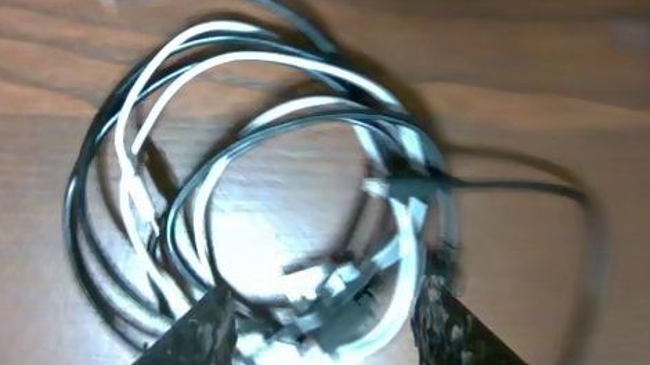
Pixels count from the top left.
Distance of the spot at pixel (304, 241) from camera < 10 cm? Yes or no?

No

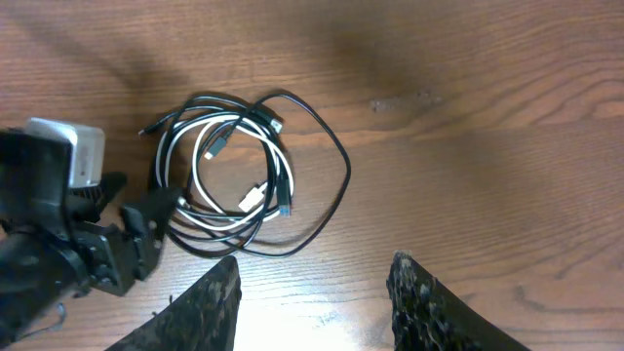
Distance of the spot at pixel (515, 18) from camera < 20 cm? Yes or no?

No

